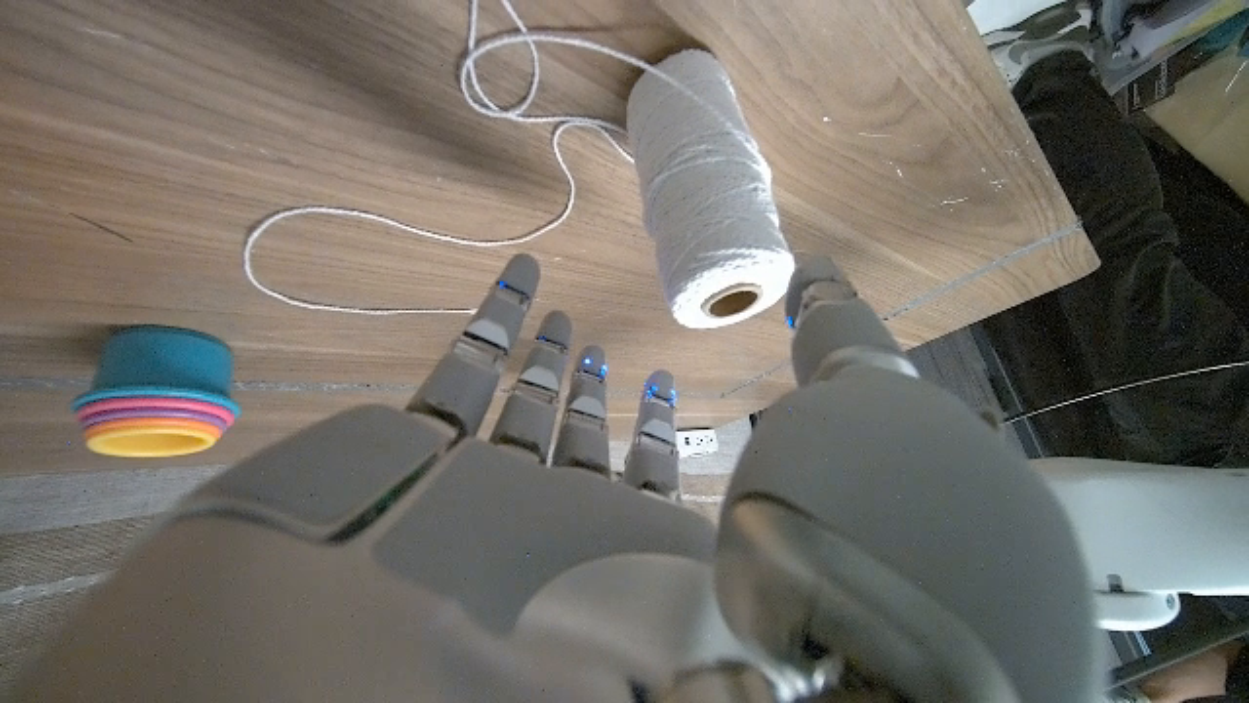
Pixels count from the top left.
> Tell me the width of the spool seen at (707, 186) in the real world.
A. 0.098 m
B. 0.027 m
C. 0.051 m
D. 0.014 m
C
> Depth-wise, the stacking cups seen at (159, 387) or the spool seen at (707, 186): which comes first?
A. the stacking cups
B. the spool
B
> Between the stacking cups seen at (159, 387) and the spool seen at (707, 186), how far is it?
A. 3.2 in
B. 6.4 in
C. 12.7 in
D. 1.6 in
C
